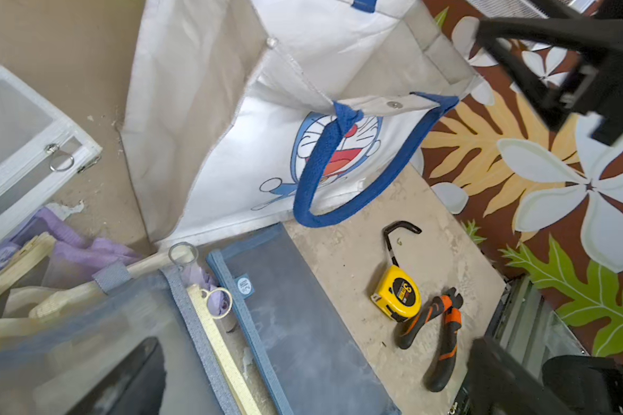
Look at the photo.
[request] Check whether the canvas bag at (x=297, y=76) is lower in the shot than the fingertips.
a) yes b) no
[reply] b
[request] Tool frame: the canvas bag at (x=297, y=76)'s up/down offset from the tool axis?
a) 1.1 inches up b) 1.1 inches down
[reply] a
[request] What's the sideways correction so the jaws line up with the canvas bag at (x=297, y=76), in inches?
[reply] 0.5 inches to the left.
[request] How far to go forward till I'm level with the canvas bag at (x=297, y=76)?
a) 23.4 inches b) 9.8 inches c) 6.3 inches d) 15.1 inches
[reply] c
